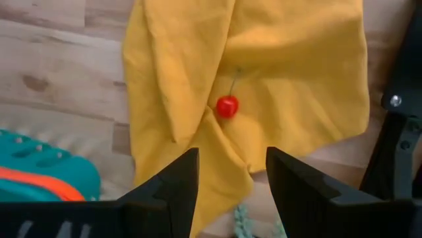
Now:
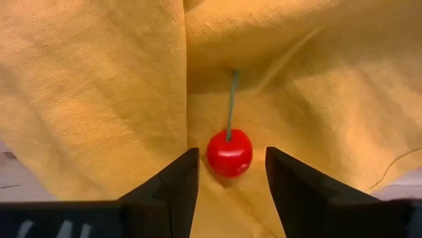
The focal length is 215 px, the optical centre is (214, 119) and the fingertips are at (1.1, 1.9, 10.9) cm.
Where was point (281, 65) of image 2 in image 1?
[260, 71]
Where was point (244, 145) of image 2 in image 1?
[235, 102]
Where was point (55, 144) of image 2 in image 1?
[152, 76]
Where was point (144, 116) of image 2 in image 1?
[195, 75]
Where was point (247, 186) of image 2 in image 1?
[232, 130]
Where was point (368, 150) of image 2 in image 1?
[296, 125]
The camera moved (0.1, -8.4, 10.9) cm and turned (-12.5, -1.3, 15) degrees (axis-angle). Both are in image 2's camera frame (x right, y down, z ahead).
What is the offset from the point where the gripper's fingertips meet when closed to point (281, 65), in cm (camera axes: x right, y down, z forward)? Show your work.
Same point in image 1: (260, 71)
Lens distortion: small
Corrected for the turn = (260, 71) rotated by (12.5, 1.3, -15) degrees = (247, 6)
Disparity in y = 6 − 65 = -59 px
Pixels from centre = 6 − 119 = -113 px
Depth = (focal length × move down − pixels from centre × move ahead) ÷ disparity = (215 × (-8.4) − (-113) × 10.9) ÷ (-59) = (-1806 − (-1231.7)) ÷ (-59) = -574.3 ÷ (-59) = 9.7 cm
Right of the camera = (x − centre x) × depth ÷ focal length = (281 − 214) × 9.7 ÷ 215 = 3.0 cm
Down from the camera = (y − centre y) × depth ÷ focal length = (65 − 119) × 9.7 ÷ 215 = -2.4 cm
Offset = (right, down, depth) − fingertips = (3.0, -2.4, 9.7) − (1.1, 1.9, 10.9) = (1.9, -4.3, -1.2) cm
Would closing now pinch that exact spot? no
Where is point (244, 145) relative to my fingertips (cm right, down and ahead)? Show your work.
Same point in image 1: (235, 102)
Lens distortion: small
Corrected for the turn = (235, 102) rotated by (12.5, 1.3, -15) degrees = (229, 48)
Disparity in y = 48 − 145 = -97 px
Pixels from centre = 48 − 119 = -71 px
Depth = (focal length × move down − pixels from centre × move ahead) ÷ disparity = (215 × (-8.4) − (-71) × 10.9) ÷ (-97) = (-1806 − (-773.9)) ÷ (-97) = -1032.1 ÷ (-97) = 10.6 cm
Right of the camera = (x − centre x) × depth ÷ focal length = (244 − 214) × 10.6 ÷ 215 = 1.5 cm
Down from the camera = (y − centre y) × depth ÷ focal length = (145 − 119) × 10.6 ÷ 215 = 1.3 cm
Offset = (right, down, depth) − fingertips = (1.5, 1.3, 10.6) − (1.1, 1.9, 10.9) = (0.4, -0.6, -0.3) cm
Would closing now pinch that exact spot? yes
